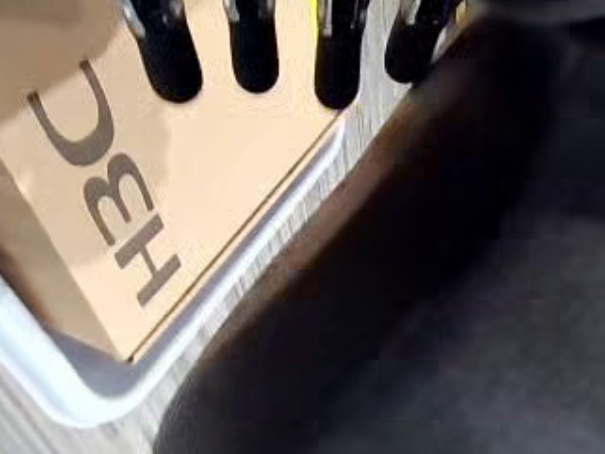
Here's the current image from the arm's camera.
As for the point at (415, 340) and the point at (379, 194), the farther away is the point at (379, 194).
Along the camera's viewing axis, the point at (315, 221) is 12.6 centimetres out.
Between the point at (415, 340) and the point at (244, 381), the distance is 3.4 centimetres.
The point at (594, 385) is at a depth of 9.1 centimetres.
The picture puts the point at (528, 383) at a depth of 9.0 centimetres.
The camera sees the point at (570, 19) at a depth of 7.0 centimetres.
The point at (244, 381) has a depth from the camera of 10.9 centimetres.
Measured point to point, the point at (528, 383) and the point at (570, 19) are 5.4 centimetres apart.
